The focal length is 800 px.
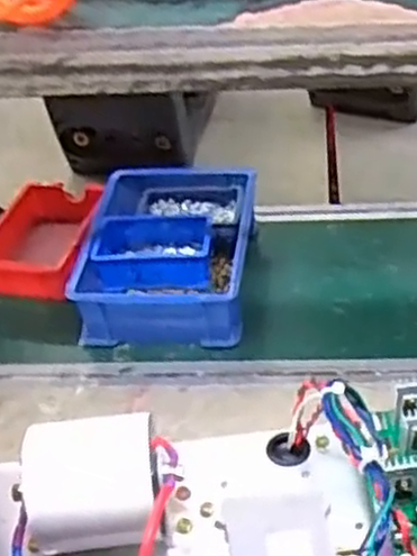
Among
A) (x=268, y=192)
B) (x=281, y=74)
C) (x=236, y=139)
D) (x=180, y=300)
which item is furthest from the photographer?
(x=236, y=139)

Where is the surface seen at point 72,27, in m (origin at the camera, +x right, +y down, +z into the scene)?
(-0.119, -0.220, 0.768)

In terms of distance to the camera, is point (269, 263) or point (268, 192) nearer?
point (269, 263)

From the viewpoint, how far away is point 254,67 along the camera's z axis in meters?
0.758

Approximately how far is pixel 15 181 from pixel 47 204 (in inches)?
6.10

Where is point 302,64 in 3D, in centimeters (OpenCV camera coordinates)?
(8.6, -18.8, 74.7)

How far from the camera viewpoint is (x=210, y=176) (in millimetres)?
1169

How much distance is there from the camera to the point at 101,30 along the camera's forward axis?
2.492 feet

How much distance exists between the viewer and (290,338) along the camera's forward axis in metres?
1.026

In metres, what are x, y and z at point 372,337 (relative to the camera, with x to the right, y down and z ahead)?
(0.205, 0.074, 0.990)

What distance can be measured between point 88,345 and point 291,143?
568 mm

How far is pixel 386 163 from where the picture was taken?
1.346m

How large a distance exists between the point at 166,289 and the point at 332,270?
0.232m

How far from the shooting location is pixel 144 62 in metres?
0.773

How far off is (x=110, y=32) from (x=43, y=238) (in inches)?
20.91

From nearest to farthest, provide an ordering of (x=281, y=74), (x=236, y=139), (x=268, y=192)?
(x=281, y=74), (x=268, y=192), (x=236, y=139)

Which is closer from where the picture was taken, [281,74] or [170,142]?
[281,74]

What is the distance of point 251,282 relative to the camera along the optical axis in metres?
1.103

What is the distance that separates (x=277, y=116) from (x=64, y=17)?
29.51 inches

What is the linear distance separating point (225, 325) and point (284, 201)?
33.9 cm

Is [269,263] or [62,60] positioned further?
[269,263]

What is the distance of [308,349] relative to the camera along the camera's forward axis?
1011mm

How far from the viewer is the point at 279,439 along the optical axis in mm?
539
